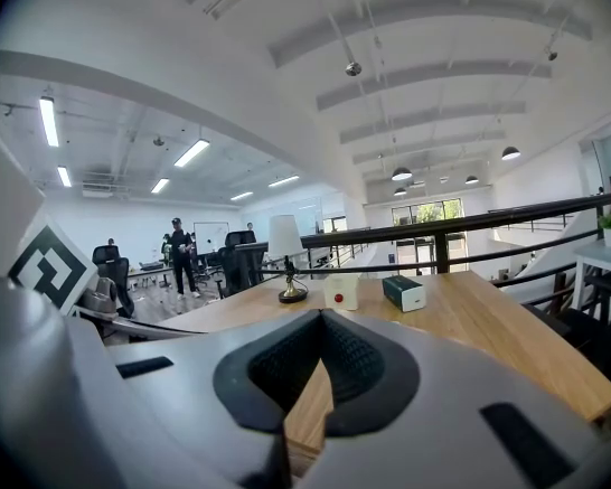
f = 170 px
Q: Of the two, the white box at (340, 292) and the point at (224, 103), which is closest to the camera?
A: The white box at (340, 292).
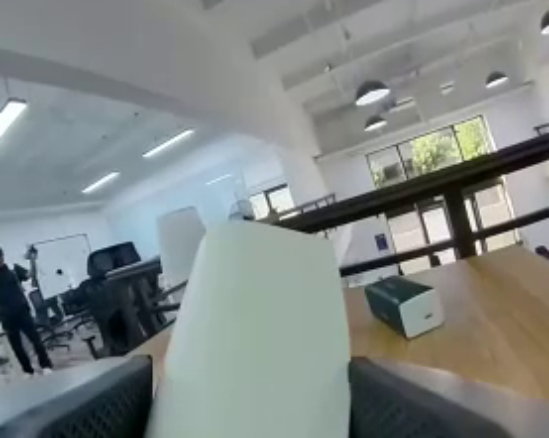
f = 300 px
Q: Of the two, the point at (76, 177) and the point at (219, 24), which is closest to the camera?
A: The point at (219, 24).
